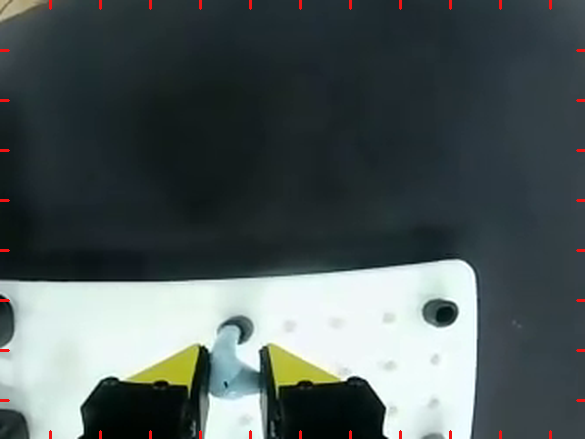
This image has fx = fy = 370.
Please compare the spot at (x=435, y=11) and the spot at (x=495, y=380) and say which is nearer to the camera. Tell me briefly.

Closer: the spot at (x=495, y=380)

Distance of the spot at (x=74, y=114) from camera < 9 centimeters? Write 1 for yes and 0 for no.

0

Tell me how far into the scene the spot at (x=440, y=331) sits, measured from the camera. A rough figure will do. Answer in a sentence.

I'd estimate 14 centimeters.

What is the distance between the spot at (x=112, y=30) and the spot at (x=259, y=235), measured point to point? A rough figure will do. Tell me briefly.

14 centimeters or so.

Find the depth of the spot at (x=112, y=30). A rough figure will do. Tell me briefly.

Roughly 17 centimeters from the viewpoint.

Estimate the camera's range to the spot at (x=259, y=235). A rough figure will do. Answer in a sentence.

The depth is 15 centimeters.

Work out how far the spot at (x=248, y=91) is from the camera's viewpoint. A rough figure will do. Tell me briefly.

Somewhere near 16 centimeters.

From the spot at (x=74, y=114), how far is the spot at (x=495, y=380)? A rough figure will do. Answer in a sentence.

The distance is about 25 centimeters.

